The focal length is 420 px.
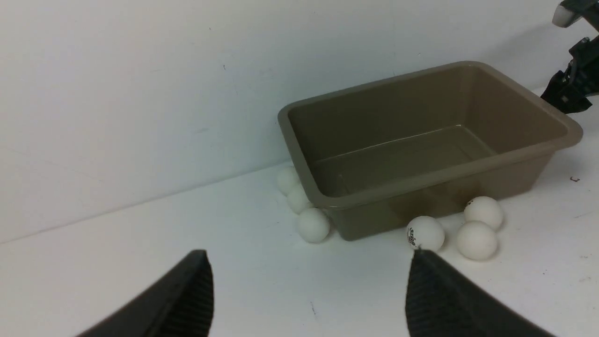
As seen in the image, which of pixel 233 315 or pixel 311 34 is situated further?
pixel 311 34

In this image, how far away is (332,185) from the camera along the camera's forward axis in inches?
23.43

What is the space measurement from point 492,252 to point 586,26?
46.5 centimetres

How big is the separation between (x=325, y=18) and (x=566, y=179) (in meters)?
0.391

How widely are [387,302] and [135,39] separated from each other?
0.412m

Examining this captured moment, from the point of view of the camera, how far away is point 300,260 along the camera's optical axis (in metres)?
0.507

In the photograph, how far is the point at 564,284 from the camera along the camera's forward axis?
442 millimetres

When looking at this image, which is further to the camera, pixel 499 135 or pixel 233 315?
pixel 499 135

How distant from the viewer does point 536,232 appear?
1.655 ft

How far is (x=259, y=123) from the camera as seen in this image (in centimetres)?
61.4

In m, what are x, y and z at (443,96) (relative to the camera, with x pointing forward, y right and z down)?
(0.636, 0.214, -0.116)

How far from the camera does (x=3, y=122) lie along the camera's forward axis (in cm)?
51.3

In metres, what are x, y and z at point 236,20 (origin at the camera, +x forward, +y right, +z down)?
(0.517, -0.079, -0.187)

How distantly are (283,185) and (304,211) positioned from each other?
76mm

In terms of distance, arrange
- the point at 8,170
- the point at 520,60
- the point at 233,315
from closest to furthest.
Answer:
the point at 233,315 < the point at 8,170 < the point at 520,60

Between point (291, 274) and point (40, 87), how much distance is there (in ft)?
1.206

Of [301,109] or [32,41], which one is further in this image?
[301,109]

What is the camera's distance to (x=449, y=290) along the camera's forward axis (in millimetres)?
91

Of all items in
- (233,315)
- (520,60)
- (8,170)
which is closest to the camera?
(233,315)

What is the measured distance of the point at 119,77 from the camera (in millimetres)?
519

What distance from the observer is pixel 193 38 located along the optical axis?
20.30 inches

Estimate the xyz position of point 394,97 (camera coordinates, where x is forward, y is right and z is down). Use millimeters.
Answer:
(612, 135, -110)

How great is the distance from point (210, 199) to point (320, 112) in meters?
0.207
